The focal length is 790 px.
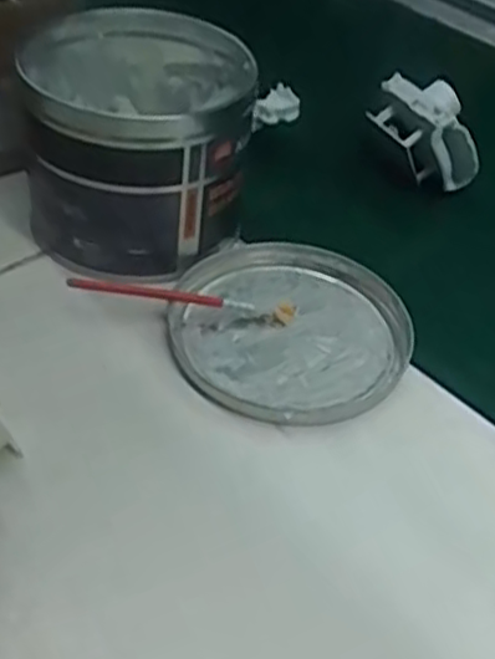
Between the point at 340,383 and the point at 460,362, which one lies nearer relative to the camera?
the point at 340,383

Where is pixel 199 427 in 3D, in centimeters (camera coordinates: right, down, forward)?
(-2.4, 4.8, 38.4)

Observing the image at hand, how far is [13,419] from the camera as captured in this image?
365 mm

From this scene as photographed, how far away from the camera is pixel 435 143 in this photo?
528 millimetres

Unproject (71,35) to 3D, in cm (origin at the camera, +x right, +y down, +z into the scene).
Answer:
(-10.3, -17.0, 46.7)

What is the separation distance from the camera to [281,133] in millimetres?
568

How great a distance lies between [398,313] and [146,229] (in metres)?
0.15

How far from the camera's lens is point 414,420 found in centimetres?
39.4

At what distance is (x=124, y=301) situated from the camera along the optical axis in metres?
0.42

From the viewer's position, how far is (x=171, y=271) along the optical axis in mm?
457

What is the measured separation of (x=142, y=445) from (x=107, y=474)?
2.3 centimetres

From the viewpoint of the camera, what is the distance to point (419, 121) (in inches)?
21.32

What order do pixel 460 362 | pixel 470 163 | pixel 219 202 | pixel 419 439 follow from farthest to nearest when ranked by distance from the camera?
pixel 460 362 > pixel 470 163 > pixel 219 202 > pixel 419 439

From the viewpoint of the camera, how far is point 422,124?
1.768 ft

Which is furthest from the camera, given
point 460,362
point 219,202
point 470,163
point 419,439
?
point 460,362

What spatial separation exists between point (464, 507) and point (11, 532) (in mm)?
204

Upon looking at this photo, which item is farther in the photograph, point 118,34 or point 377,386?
point 118,34

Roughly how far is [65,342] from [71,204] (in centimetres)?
8.1

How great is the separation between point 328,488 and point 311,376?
0.07 m

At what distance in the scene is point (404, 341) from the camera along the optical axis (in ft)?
1.41

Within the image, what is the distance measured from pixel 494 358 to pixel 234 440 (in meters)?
0.46

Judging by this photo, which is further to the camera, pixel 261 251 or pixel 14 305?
pixel 261 251

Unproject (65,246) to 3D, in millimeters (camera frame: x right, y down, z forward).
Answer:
(-104, -47, 447)
